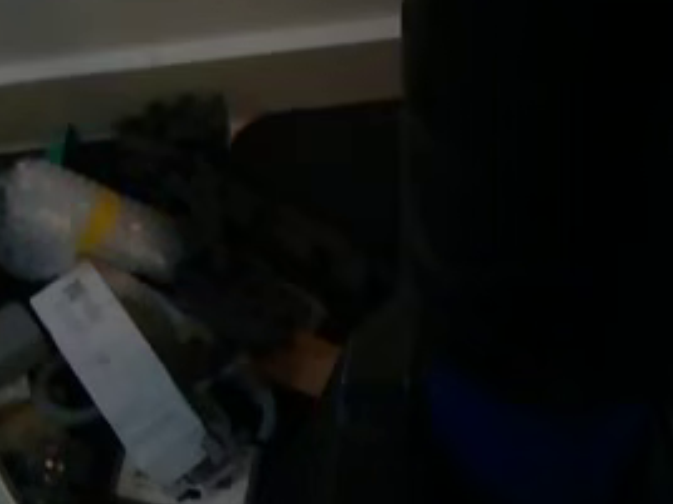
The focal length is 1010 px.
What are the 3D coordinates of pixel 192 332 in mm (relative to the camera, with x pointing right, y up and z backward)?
(-95, -53, -688)

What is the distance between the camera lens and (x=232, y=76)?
74.7cm

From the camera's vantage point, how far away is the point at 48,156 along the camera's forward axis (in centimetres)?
77.7

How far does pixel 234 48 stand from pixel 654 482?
2.251ft

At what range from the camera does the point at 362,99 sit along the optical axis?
786 millimetres

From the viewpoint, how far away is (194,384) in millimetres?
678

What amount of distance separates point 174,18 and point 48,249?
0.181 meters

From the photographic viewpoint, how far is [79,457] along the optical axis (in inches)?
26.70

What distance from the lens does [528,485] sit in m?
0.078

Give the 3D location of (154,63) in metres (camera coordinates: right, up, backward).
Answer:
(-0.129, 0.136, -0.731)

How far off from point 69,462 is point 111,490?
3.4cm

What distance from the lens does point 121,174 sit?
75.5 centimetres

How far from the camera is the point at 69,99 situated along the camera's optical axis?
752 millimetres

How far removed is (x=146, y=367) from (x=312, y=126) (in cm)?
23.4

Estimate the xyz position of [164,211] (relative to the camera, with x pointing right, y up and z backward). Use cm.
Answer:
(-12.2, 2.9, -73.6)

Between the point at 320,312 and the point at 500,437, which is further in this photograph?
the point at 320,312

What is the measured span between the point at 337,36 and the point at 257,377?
0.252 metres

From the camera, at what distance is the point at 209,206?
2.421 ft

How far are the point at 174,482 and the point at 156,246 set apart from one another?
160mm
